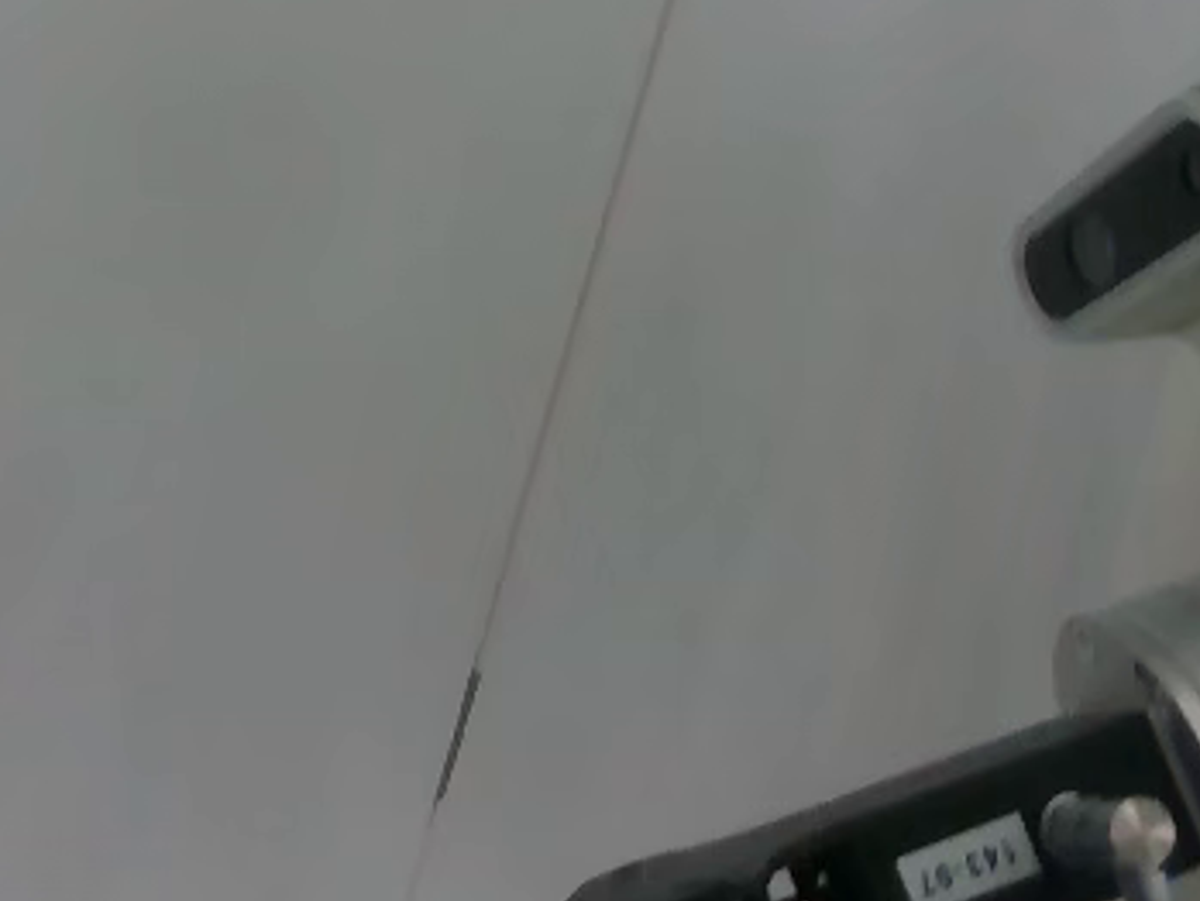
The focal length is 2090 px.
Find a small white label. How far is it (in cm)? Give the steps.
Position in the image: (964, 871)
Edge pixels: (905, 891), (1029, 841)
Apparent size = sqrt((1029 - 905)^2 + (891 - 841)^2) = 134 px
Actual size: about 2.8 cm
Distance = focal length * actual size / apparent size = 2090 * 2.8 / 134 = 43.7 cm
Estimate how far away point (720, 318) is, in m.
0.723
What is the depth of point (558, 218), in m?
0.616
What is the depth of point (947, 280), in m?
0.893
